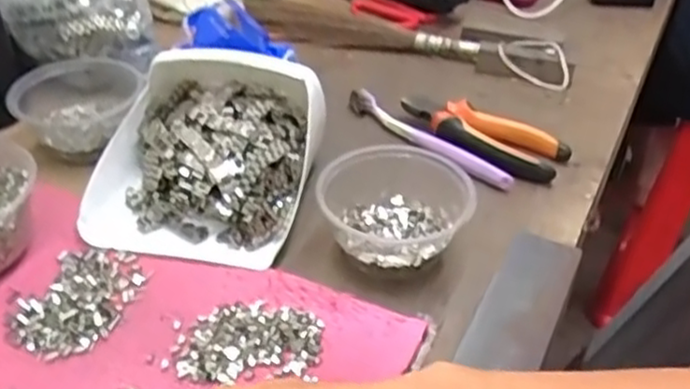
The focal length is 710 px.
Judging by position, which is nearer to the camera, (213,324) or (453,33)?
(213,324)

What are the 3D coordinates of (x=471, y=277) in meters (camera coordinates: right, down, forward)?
(0.087, 0.057, 0.486)

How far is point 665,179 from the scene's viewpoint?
4.372 feet

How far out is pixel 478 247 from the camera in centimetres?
51.2

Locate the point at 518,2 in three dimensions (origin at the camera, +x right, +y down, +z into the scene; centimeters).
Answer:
(21.0, -23.2, 85.6)

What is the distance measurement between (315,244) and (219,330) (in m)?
0.112

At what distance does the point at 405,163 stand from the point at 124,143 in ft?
0.713

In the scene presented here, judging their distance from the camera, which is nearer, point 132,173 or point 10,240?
point 10,240

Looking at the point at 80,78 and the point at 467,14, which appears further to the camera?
the point at 467,14

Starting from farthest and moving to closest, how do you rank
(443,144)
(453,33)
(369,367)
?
(453,33)
(443,144)
(369,367)

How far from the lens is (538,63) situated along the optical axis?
702mm

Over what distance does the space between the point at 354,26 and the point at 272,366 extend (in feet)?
1.504

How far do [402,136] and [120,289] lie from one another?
0.282 m

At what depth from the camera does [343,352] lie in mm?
427

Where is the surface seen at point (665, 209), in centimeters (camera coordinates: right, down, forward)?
(60.9, 2.9, 134.7)

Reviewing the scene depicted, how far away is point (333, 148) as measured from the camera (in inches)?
26.93

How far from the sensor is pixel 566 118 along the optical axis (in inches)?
25.98

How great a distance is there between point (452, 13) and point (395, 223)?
0.392 metres

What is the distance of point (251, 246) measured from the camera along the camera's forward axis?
1.625 feet

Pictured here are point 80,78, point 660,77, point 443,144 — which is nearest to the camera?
point 443,144

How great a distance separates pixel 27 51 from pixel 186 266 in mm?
323

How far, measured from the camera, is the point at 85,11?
0.646m

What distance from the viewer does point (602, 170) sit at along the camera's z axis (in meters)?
0.597
